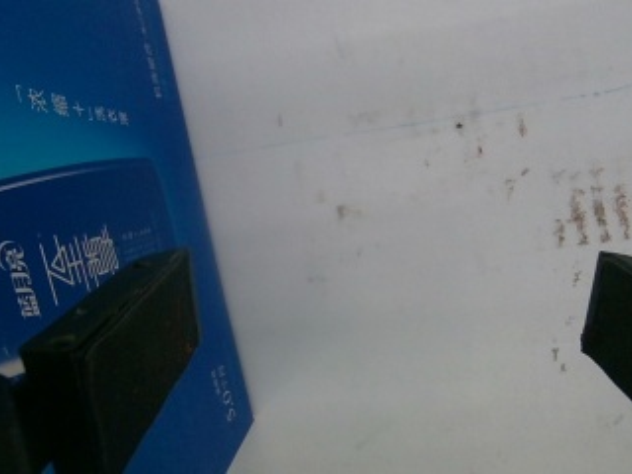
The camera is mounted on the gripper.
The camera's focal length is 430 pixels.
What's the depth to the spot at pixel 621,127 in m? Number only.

0.206

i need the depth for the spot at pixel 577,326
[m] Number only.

0.227

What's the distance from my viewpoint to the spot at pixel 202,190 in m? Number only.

0.244

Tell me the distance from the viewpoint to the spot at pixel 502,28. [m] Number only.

0.207

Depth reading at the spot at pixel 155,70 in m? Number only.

0.213

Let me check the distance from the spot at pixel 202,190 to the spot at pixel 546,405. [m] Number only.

0.231

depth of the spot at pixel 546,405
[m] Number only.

0.237

